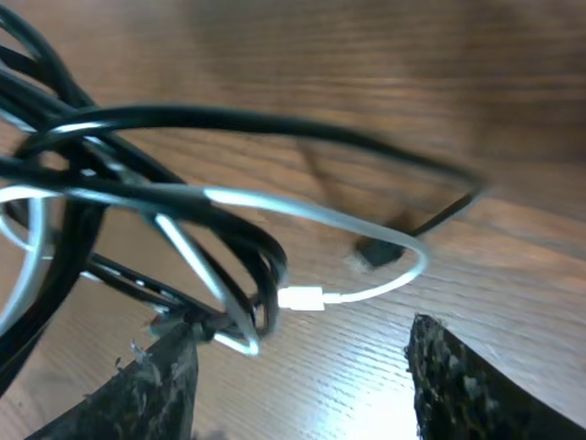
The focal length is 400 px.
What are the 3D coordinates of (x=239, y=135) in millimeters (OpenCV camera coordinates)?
(-36, -58, 269)

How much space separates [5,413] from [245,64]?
0.460 metres

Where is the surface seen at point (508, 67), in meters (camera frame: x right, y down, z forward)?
(0.099, -0.070, 0.181)

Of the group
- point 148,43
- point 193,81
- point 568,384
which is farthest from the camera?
point 148,43

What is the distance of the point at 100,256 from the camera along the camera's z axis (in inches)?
13.70

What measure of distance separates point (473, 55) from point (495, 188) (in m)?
0.066

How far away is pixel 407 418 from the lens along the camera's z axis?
0.645 ft

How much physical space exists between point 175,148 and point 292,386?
191 mm

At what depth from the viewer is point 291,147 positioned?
0.245 meters

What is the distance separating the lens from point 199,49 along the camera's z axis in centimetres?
29.6

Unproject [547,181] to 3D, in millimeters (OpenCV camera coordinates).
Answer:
(110, -17, 170)

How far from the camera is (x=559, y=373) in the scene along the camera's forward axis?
163 mm

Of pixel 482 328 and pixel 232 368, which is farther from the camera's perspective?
pixel 232 368

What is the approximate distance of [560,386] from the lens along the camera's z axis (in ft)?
0.535

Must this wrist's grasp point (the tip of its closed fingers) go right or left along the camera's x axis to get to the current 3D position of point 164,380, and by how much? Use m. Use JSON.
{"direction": "left", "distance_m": 0.026}

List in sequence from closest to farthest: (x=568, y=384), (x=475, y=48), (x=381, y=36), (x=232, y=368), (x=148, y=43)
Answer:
(x=568, y=384), (x=475, y=48), (x=381, y=36), (x=232, y=368), (x=148, y=43)

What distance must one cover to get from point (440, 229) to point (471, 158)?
37 millimetres

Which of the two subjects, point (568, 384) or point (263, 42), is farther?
point (263, 42)

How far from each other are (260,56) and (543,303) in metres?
0.215

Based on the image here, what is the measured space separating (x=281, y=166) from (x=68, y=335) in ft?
0.916

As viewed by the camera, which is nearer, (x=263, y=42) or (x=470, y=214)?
(x=470, y=214)

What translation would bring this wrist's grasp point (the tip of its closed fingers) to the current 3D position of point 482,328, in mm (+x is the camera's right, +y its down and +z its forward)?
(87, 15, 86)

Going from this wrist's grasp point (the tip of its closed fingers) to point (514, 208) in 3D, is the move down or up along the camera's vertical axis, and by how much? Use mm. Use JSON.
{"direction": "up", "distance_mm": 40}

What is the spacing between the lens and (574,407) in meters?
0.160

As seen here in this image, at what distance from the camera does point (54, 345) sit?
0.386 metres

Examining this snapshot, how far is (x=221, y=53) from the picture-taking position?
283mm

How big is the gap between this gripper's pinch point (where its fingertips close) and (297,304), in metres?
0.141
